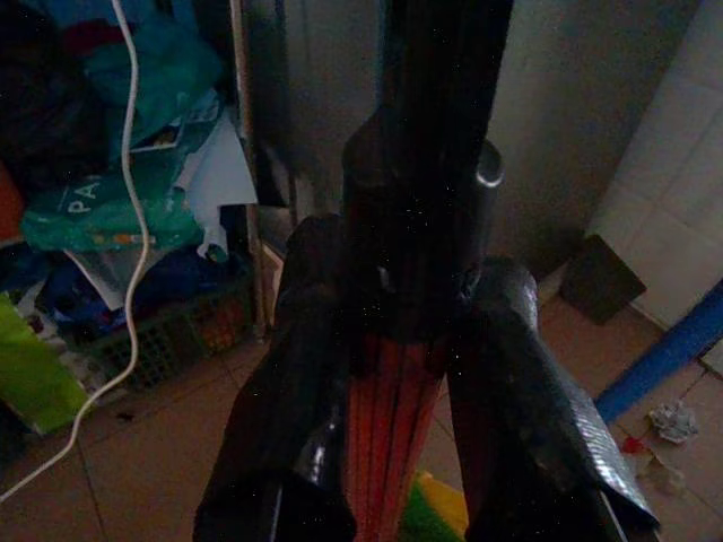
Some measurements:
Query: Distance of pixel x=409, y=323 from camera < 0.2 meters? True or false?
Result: True.
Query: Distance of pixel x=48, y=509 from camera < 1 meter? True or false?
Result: True.
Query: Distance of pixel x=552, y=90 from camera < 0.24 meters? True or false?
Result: False.
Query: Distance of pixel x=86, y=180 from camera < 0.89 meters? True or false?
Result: True.
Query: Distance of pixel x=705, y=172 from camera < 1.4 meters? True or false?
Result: True.
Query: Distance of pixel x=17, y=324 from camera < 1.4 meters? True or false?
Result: True.
